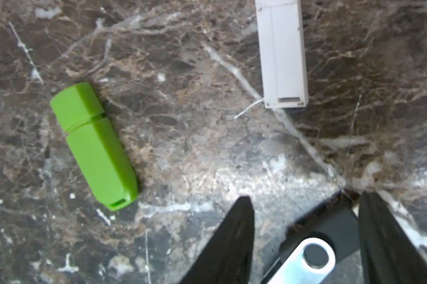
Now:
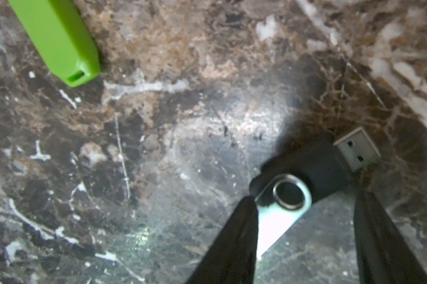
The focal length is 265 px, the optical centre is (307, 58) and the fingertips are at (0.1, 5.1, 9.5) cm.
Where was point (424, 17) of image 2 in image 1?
[396, 158]
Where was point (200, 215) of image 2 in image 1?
out of view
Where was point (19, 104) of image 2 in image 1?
[55, 221]
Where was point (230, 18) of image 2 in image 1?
[250, 155]
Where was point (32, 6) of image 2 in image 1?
[88, 147]
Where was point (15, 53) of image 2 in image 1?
[59, 177]
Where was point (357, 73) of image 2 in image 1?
[350, 198]
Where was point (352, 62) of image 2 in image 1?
[345, 189]
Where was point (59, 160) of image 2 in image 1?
[87, 272]
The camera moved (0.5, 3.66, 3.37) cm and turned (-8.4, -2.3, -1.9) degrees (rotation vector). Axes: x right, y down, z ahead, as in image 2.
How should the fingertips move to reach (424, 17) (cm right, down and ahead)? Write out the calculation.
Match in image 1: (396, 158)
Lens distortion: small, but non-square pixels can throw off triangulation
Depth ~ 8.3 cm
Right of the camera = (x - centre x) * depth / focal length = (424 - 307) * 8.3 / 265 = 3.7 cm
Down from the camera = (y - centre y) * depth / focal length = (17 - 58) * 8.3 / 265 = -1.3 cm
Offset = (right, down, depth) - fingertips = (3.7, -1.3, 8.3) - (0.1, 5.1, 9.5) = (3.6, -6.4, -1.2) cm
If I closed now, would that point be between the fingertips? no
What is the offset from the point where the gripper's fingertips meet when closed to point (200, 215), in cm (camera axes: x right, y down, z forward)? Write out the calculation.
Match in image 1: out of view, so can't triangulate
Depth ~ 12.3 cm
Right of the camera ~ -5.0 cm
Down from the camera ~ 6.9 cm
Offset = (right, down, depth) - fingertips = (-5.0, 6.9, 12.3) - (0.1, 5.1, 9.5) = (-5.1, 1.8, 2.8) cm
If I closed now, would that point be between the fingertips? no
